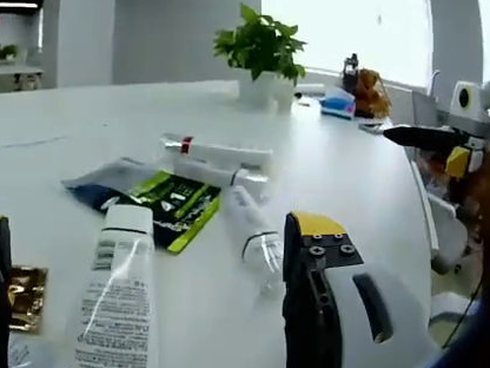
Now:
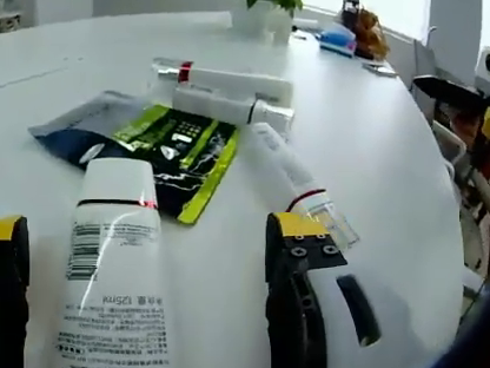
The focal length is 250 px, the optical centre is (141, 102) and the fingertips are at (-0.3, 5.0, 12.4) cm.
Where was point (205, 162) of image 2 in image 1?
[193, 214]
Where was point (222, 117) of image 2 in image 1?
[210, 182]
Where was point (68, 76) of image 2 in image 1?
[91, 141]
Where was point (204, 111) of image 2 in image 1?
[197, 177]
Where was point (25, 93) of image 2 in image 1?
[55, 152]
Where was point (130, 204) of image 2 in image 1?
[135, 231]
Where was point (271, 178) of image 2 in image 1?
[236, 224]
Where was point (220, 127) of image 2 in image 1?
[209, 190]
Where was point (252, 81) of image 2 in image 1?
[239, 154]
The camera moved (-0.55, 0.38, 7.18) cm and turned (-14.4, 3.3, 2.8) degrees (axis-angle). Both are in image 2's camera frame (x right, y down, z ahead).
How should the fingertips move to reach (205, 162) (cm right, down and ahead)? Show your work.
In image 1: (193, 214)
Lens distortion: too large to triangulate
Depth: about 17.3 cm
Right of the camera: about 4.7 cm
Down from the camera: about 4.3 cm
From the fingertips = (right, down, depth) - fingertips = (4.7, 4.3, 17.3) - (-0.3, 5.0, 12.4) = (5.0, -0.7, 4.9) cm
Between the fingers? no
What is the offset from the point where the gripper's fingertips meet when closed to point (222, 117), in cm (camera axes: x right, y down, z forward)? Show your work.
In image 1: (210, 182)
Lens distortion: too large to triangulate
Depth: about 22.1 cm
Right of the camera: about 7.4 cm
Down from the camera: about 1.3 cm
From the fingertips = (right, down, depth) - fingertips = (7.4, 1.3, 22.1) - (-0.3, 5.0, 12.4) = (7.7, -3.7, 9.7) cm
Between the fingers? no
